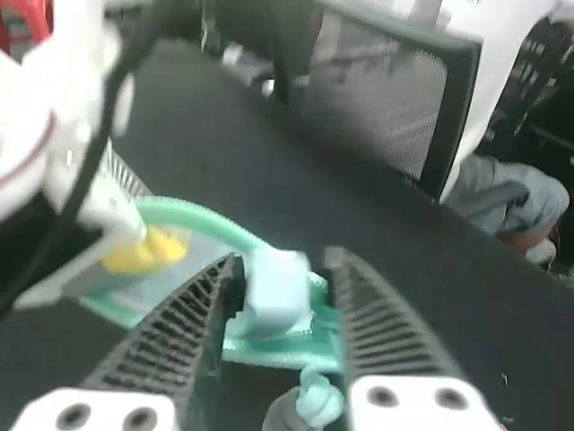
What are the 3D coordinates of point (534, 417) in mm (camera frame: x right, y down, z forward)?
(197, 162, 318)

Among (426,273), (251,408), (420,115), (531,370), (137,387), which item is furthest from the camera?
(420,115)

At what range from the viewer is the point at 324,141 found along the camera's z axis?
1.768 ft

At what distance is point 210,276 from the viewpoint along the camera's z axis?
117 mm

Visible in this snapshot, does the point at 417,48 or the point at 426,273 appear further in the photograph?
the point at 417,48

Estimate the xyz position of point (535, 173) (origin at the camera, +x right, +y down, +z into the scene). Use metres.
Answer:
(0.598, -0.087, 0.964)

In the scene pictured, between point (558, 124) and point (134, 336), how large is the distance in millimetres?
1706

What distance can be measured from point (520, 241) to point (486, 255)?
788mm

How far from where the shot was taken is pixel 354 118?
685mm

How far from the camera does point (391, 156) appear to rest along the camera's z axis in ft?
2.220

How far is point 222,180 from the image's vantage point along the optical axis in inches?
17.55

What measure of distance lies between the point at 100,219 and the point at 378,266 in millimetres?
312

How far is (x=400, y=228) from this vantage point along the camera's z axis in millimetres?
445

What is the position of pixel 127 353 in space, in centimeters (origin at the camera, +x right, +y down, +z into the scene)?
(-3.4, 3.1, 9.0)

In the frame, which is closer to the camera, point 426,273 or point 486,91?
point 426,273

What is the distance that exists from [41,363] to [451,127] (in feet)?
1.676

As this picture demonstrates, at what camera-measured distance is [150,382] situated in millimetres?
83

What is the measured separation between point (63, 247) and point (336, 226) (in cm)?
32.2

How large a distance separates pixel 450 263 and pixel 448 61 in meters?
0.229

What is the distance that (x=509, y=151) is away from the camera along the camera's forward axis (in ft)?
4.497

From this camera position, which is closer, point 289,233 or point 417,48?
point 289,233

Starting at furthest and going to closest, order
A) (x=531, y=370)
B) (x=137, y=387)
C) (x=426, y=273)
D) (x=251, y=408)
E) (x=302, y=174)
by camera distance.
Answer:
(x=302, y=174) > (x=426, y=273) > (x=531, y=370) > (x=251, y=408) > (x=137, y=387)

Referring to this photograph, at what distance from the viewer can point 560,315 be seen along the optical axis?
15.68 inches
